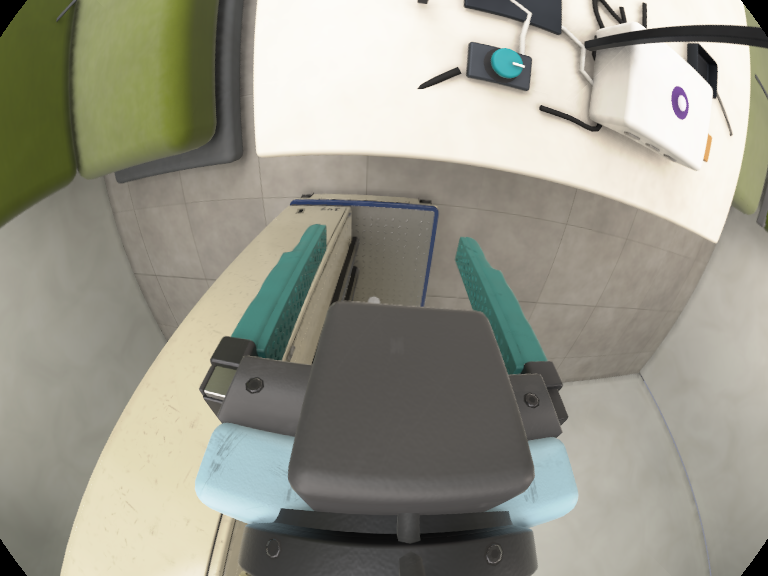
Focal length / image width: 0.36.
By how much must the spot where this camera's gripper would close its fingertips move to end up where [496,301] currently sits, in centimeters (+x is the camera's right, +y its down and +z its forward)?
(4.2, 3.4, -5.6)

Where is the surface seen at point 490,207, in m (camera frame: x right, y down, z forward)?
(0.483, -0.365, 1.155)

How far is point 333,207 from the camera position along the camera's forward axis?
981 millimetres

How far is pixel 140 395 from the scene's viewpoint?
11.77 inches

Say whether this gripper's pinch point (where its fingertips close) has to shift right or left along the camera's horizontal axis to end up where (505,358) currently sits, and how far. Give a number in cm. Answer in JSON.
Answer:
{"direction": "right", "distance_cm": 3.7}

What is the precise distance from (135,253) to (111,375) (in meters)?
0.899

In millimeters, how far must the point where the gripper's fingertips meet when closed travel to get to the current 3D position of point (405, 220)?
922

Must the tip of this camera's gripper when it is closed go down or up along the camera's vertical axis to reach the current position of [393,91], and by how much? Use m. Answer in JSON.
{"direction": "up", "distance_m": 0.258}

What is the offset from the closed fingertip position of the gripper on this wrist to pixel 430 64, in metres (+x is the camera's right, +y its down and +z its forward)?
(0.062, -0.294, 0.137)

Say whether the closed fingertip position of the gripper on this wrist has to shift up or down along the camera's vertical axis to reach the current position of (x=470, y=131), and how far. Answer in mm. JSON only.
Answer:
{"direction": "up", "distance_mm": 209}

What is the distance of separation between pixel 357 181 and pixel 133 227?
5.061ft

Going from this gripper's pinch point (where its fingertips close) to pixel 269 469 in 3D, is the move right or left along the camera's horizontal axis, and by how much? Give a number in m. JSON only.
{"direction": "left", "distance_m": 0.027}

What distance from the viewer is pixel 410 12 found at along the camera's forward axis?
254 mm

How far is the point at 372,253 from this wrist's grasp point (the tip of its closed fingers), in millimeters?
989

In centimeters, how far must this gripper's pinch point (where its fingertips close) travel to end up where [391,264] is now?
101.0

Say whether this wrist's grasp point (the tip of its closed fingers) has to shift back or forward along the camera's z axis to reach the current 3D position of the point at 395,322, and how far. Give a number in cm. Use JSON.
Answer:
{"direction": "back", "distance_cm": 11.9}

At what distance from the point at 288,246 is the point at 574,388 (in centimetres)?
239.7

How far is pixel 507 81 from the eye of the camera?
0.963 ft

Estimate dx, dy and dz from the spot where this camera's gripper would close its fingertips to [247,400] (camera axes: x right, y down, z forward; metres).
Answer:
(-0.036, 0.053, -0.113)

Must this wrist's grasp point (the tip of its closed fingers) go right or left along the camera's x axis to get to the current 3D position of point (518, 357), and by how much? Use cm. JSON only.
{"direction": "right", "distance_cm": 4.0}
